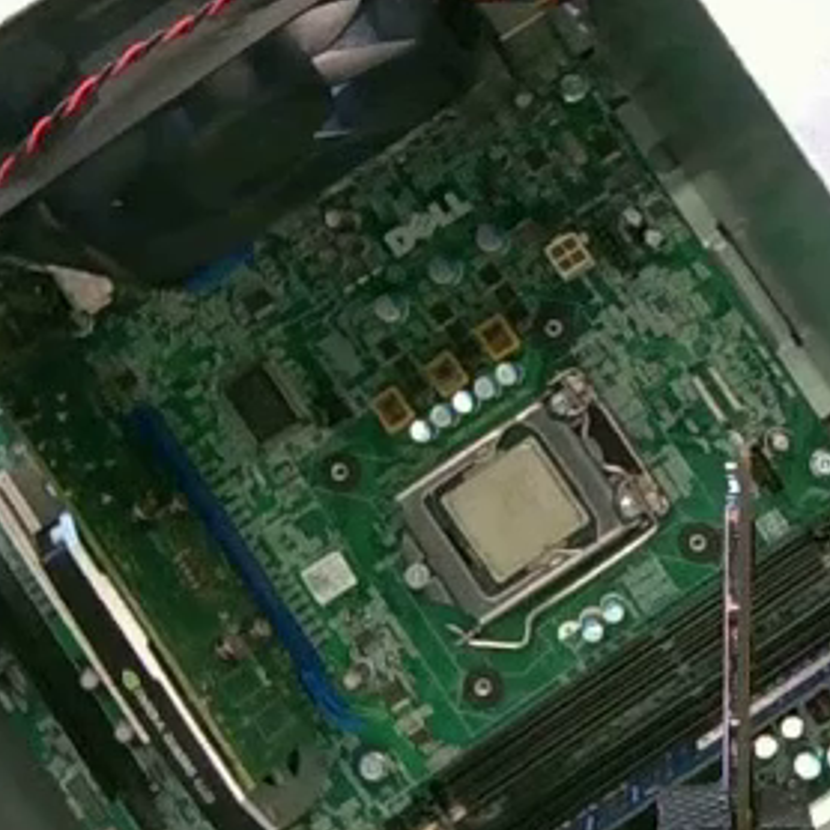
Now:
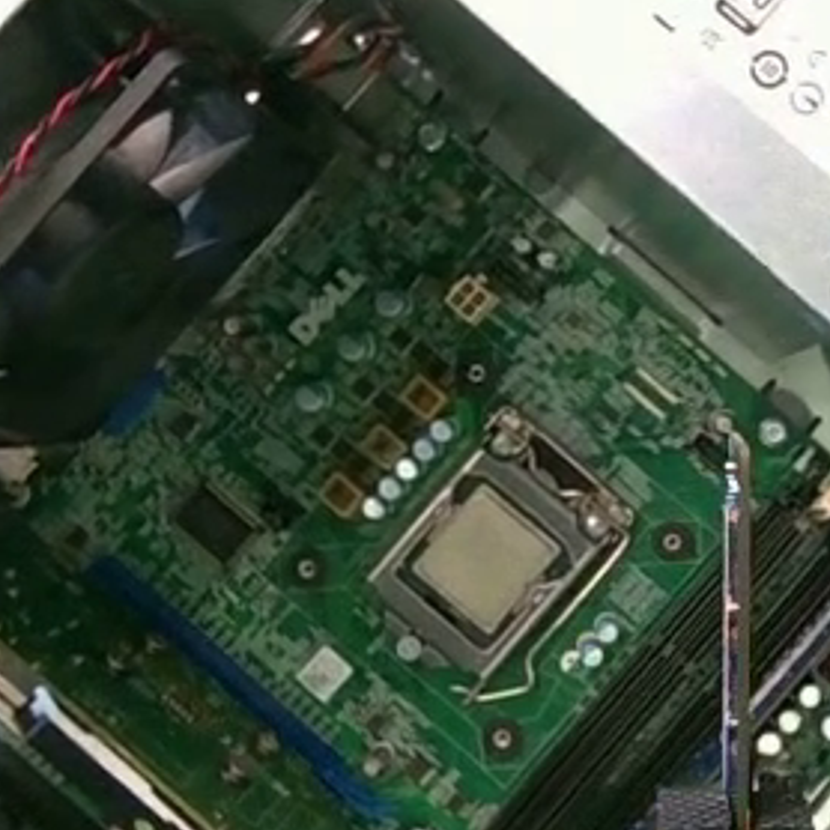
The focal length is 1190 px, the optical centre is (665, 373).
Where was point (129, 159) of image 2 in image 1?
[299, 32]
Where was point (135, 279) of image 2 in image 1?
[272, 148]
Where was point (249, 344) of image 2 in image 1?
[343, 240]
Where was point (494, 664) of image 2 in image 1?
[494, 613]
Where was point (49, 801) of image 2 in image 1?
[34, 628]
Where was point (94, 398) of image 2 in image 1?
[193, 252]
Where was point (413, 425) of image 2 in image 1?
[479, 361]
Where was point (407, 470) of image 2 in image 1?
[462, 403]
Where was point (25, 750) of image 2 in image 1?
[23, 573]
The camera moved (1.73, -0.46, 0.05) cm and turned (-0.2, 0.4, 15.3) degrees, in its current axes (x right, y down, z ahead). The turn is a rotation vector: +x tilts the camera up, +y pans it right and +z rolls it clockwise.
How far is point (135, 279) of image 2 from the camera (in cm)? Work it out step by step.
In image 1: (272, 148)
Lens distortion: small
With the camera's turn undone = (272, 148) rotated by (0.2, -0.4, -15.3) degrees = (216, 256)
Disparity in x = 216 − 135 = 81 px
Pixels from centre = 216 − 665 = -449 px
Depth = (focal length × move right − pixels from centre × move ahead) ÷ disparity = (1190 × 1.73 − (-449) × 0.05) ÷ 81 = (2058.7 − (-22.45)) ÷ 81 = 2081.15 ÷ 81 = 25.7 cm
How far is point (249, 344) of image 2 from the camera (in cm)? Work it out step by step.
In image 1: (343, 240)
Lens distortion: small
With the camera's turn undone = (343, 240) rotated by (0.2, -0.4, -15.3) degrees = (310, 327)
Disparity in x = 310 − 249 = 61 px
Pixels from centre = 310 − 665 = -355 px
Depth = (focal length × move right − pixels from centre × move ahead) ÷ disparity = (1190 × 1.73 − (-355) × 0.05) ÷ 61 = (2058.7 − (-17.75)) ÷ 61 = 2076.45 ÷ 61 = 34.0 cm
